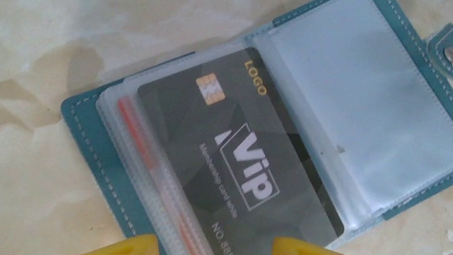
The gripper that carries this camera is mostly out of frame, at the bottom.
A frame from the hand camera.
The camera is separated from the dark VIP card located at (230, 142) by 5 inches.
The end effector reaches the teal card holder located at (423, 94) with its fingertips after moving 4 inches right, 1 inch up and 3 inches forward.
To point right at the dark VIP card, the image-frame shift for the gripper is up.
